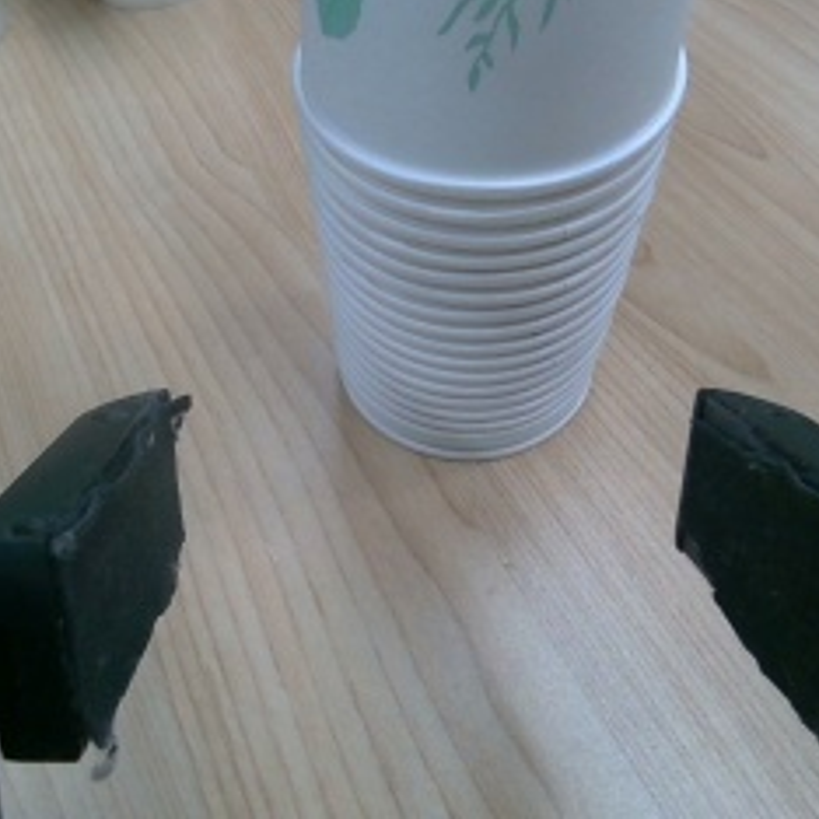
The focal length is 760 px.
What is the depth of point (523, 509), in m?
0.194
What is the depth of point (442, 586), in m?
0.185
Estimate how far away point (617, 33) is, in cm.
10.8
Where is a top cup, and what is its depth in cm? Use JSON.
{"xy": [488, 78], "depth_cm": 11.0}
